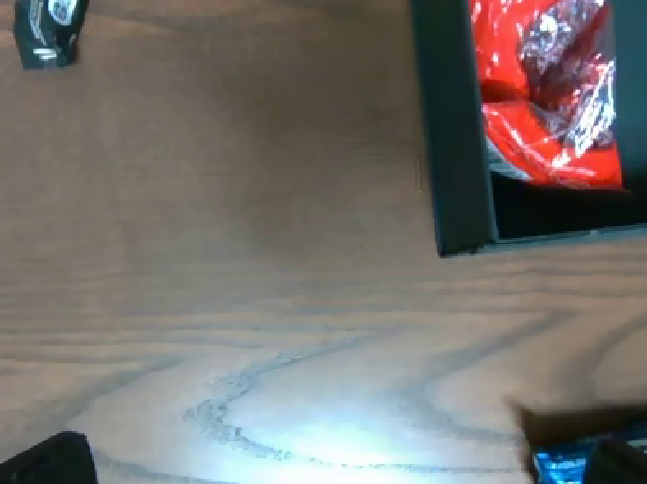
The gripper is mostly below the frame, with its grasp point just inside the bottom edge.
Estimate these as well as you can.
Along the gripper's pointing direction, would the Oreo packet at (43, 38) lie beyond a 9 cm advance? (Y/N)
Y

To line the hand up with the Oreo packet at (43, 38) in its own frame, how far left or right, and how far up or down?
The in-plane displacement from the gripper axis to the Oreo packet at (43, 38) amounts to 150 mm to the left and 63 mm up.

